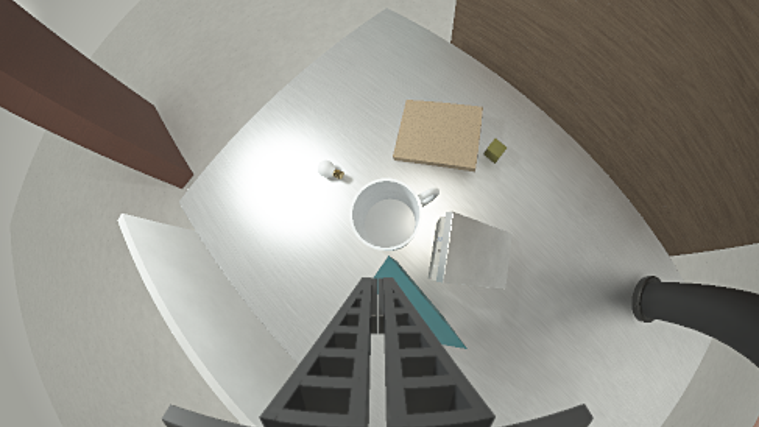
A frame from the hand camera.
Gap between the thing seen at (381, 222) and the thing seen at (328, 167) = 6.3 cm
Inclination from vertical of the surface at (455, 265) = 50°
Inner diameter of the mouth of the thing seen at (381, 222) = 8.7 cm
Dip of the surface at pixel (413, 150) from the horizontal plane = 11°
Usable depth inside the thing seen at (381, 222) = 8.2 cm
